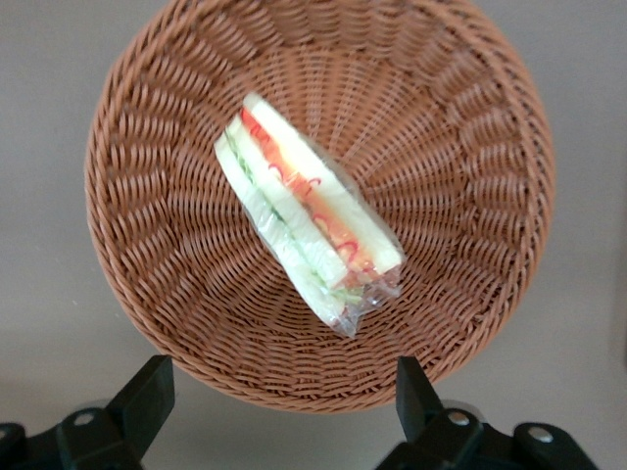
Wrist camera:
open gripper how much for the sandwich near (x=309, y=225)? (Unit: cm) 5.4 cm
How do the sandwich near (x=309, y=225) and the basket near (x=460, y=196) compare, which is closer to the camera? The sandwich
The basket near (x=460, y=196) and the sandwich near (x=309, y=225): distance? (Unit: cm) 14.0 cm
